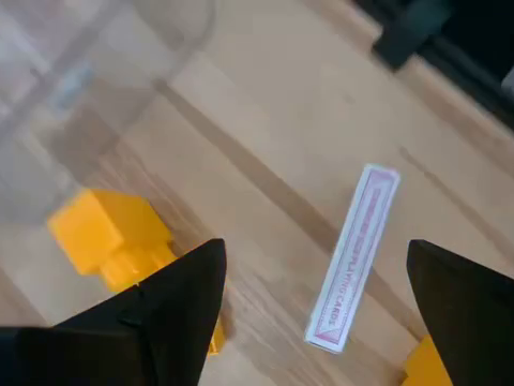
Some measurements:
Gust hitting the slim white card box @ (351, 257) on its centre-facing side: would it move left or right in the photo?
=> right
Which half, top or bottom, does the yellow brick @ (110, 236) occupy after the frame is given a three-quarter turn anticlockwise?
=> top
